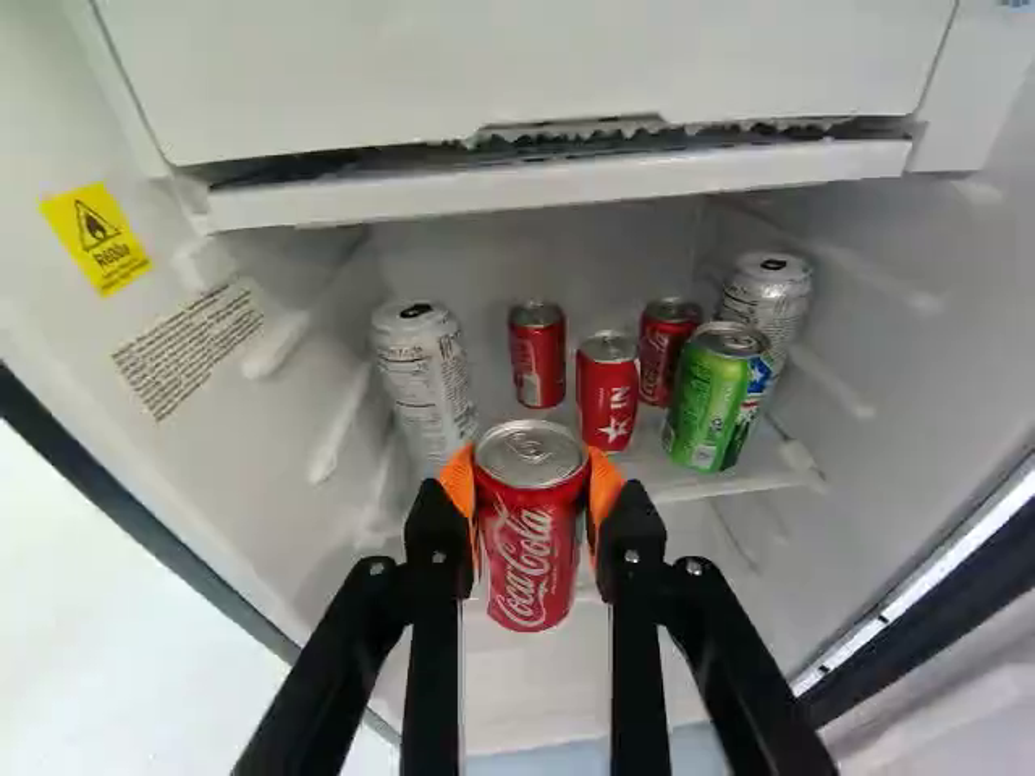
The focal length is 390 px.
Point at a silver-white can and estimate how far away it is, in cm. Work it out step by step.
Pixel: (414, 335)
Opposite edges: (388, 392), (467, 374)
Span in pixels = sqrt((467 - 388)^2 + (392 - 374)^2) = 81 px
Actual span ≈ 5.8 cm
Depth = focal length * actual span / span in pixels = 390 * 5.8 / 81 = 27.9 cm
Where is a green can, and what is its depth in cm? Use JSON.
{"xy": [723, 372], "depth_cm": 27.4}
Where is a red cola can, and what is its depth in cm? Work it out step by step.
Pixel: (605, 362)
Opposite edges: (576, 391), (636, 391)
Span in pixels = 636 - 576 = 60 px
Actual span ≈ 5.0 cm
Depth = focal length * actual span / span in pixels = 390 * 5.0 / 60 = 32.5 cm
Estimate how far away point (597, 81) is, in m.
0.153
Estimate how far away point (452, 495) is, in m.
0.138
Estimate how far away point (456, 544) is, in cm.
12.7
